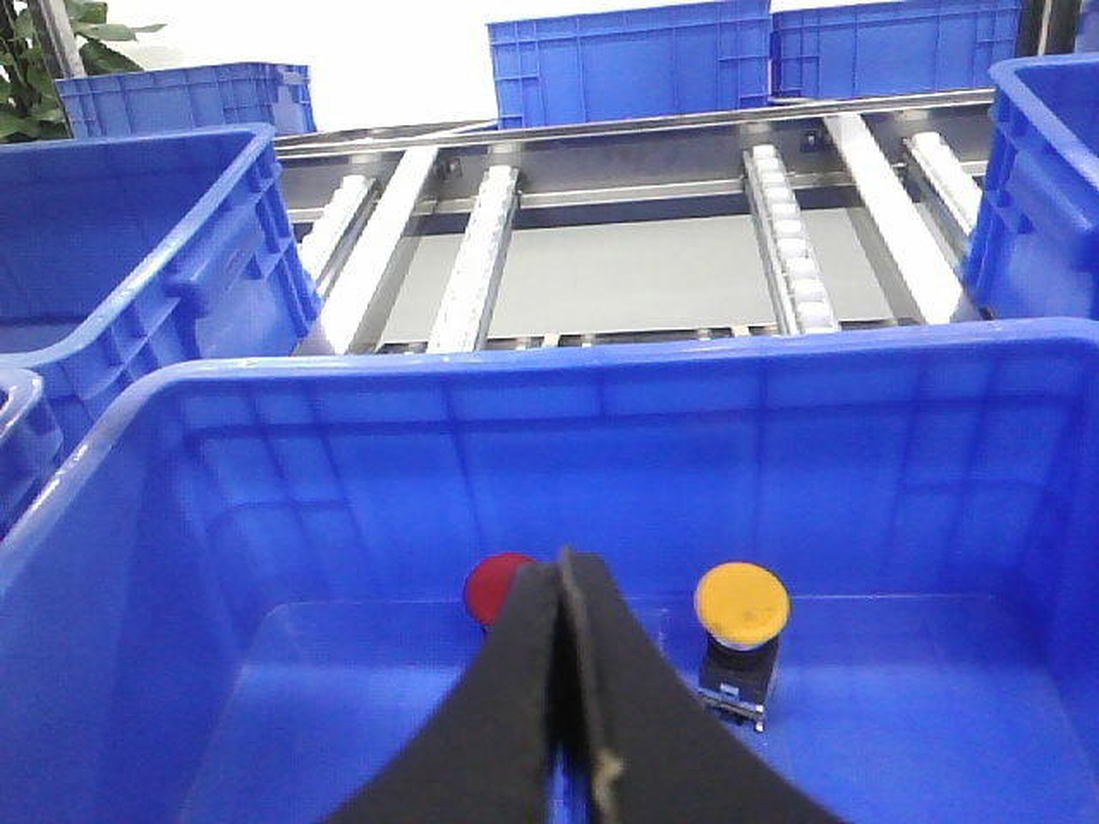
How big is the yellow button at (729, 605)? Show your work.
True size ~ 3.8 cm
Edge pixels: (696, 605), (789, 605)
Size in the image = 789 - 696 = 93 px
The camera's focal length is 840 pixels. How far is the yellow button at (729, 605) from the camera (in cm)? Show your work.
Depth = focal length * true size / size in the image = 840 * 3.8 / 93 = 34.3 cm
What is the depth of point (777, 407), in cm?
37.3
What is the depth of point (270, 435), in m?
0.406
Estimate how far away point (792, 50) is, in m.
1.661
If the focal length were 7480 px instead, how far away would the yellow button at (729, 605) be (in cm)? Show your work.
Depth = focal length * true size / size in the image = 7480 * 3.8 / 93 = 305.6 cm
